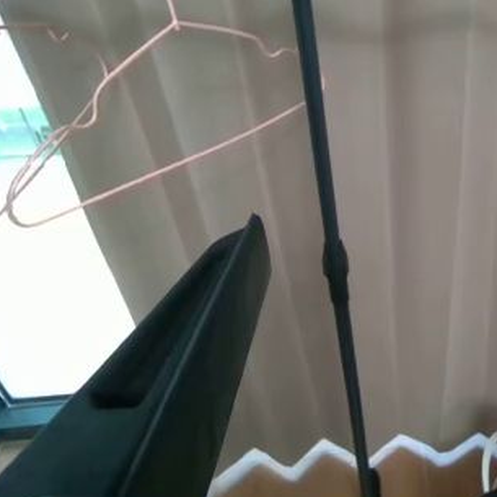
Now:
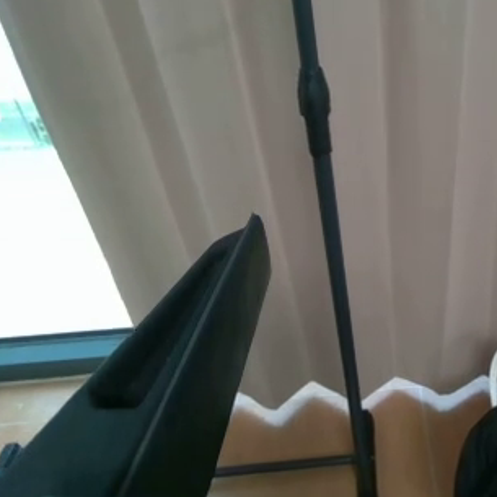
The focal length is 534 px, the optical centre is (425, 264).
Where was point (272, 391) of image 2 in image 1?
[288, 448]
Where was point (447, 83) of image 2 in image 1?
[448, 211]
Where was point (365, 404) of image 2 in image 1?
[372, 462]
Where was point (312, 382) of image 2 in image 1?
[323, 439]
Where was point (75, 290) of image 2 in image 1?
[103, 354]
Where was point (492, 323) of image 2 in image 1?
[489, 392]
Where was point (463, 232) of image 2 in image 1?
[461, 324]
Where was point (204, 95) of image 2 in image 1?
[231, 224]
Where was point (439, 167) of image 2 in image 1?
[440, 274]
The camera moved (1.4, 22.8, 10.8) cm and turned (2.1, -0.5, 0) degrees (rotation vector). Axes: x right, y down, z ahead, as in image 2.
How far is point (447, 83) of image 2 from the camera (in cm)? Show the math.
Same point in image 1: (448, 211)
Lens distortion: small
Corrected for the turn = (448, 211) rotated by (-2.1, 0.5, 0) degrees = (453, 231)
Disparity in y = 231 - 83 = 148 px
Pixels from centre = 231 - 264 = -33 px
Depth = (focal length · move down - pixels from centre · move ahead) / disparity = (534 · 22.8 - (-33) · 10.8) / 148 = (12175.2 - (-356.4)) / 148 = 12531.6 / 148 = 84.7 cm
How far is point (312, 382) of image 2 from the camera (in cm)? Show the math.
Same point in image 1: (323, 439)
Lens distortion: small
Corrected for the turn = (323, 439) rotated by (-2.1, 0.5, 0) degrees = (327, 461)
Disparity in y = 461 - 382 = 79 px
Pixels from centre = 461 - 264 = 197 px
Depth = (focal length · move down - pixels from centre · move ahead) / disparity = (534 · 22.8 - 197 · 10.8) / 79 = (12175.2 - 2127.6) / 79 = 10047.6 / 79 = 127.2 cm
